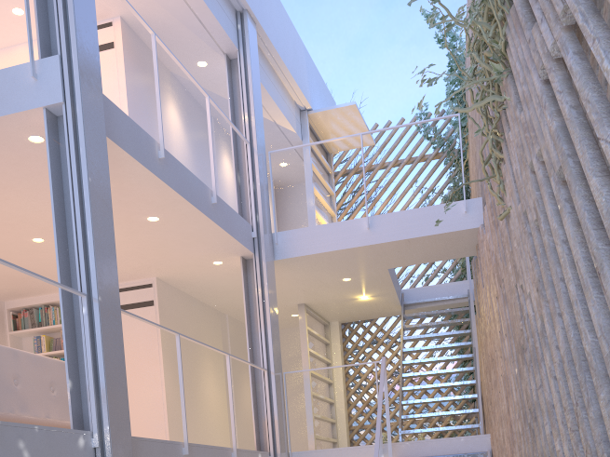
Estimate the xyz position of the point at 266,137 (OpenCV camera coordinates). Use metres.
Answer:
(-0.27, -0.60, 6.21)

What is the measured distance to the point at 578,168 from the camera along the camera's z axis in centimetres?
140

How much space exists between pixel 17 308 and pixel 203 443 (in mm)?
1502

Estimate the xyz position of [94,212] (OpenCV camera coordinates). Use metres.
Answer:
(-0.75, -0.04, 2.99)

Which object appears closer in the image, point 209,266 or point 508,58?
point 508,58

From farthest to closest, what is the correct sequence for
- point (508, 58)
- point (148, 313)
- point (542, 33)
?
point (148, 313), point (508, 58), point (542, 33)

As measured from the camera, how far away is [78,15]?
322cm

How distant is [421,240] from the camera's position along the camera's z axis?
4.76m

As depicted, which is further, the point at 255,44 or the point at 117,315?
the point at 255,44

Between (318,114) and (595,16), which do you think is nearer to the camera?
(595,16)

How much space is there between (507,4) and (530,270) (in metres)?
0.76

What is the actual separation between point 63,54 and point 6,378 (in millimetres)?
1155

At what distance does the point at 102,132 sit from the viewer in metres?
3.19

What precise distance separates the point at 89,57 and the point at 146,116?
5.43 feet

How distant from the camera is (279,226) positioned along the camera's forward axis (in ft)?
22.8

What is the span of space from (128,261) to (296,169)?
2.29 meters

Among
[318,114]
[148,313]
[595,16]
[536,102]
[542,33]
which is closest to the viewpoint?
[595,16]

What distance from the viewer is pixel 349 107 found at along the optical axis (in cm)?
629

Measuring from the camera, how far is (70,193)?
3.02 meters

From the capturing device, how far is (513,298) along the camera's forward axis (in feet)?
8.13

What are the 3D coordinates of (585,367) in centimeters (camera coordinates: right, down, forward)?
(48, 22, 130)

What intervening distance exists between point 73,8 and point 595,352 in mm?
2522

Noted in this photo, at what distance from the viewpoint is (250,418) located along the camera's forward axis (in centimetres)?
610
